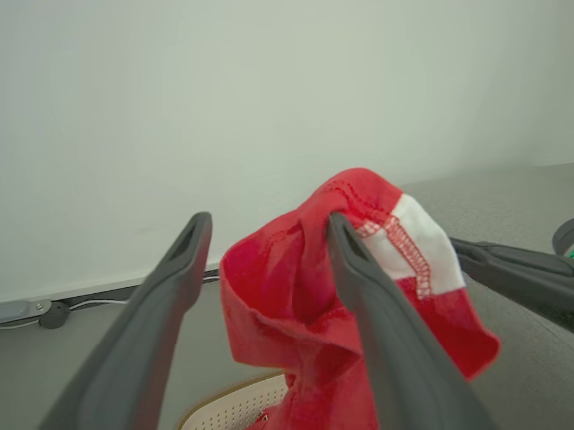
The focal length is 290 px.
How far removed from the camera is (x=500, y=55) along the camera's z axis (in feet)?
2.496

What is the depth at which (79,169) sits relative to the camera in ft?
1.549

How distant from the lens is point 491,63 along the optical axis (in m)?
0.763

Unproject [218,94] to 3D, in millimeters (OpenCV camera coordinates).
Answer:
(-126, -224, 519)

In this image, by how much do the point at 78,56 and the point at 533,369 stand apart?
2.436 feet

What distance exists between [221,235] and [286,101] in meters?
0.337

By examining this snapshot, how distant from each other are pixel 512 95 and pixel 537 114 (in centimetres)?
10.0

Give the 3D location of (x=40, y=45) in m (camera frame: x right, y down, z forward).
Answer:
(-0.352, -0.244, 0.363)

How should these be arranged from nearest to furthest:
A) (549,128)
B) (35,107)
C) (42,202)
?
(35,107)
(42,202)
(549,128)

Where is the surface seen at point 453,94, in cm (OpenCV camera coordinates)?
(43.0, -31.4, 77.6)

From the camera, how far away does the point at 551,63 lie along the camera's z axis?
78.5 cm

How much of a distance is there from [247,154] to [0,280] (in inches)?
21.80

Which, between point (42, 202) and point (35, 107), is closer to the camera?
point (35, 107)

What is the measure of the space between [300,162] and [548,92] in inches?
28.97

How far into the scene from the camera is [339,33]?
56.0 cm

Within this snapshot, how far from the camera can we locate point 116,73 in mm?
426

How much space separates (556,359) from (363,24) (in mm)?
608

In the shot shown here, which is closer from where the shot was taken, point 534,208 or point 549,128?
point 534,208

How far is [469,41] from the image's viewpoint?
69.5 centimetres

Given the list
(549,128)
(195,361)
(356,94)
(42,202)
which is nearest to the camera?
(42,202)

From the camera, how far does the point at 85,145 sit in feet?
1.504

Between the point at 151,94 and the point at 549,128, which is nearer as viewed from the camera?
the point at 151,94

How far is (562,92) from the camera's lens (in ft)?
2.751
